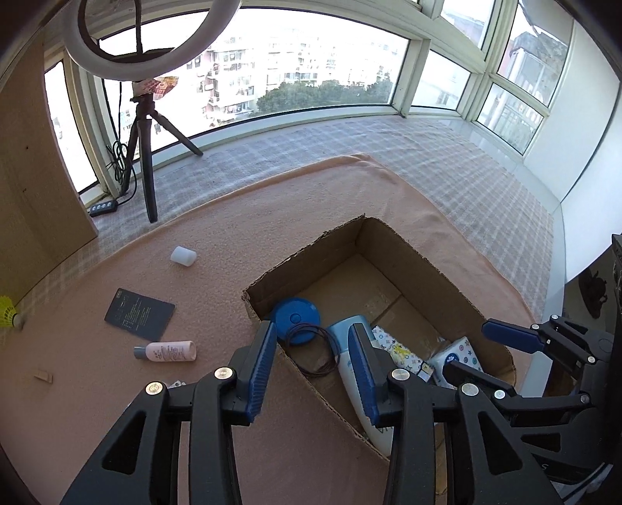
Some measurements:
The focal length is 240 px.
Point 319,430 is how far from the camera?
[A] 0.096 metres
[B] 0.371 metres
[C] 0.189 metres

C

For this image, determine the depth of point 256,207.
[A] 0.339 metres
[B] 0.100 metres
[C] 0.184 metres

A

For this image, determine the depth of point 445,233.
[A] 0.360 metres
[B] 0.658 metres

A

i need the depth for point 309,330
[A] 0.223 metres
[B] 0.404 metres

A

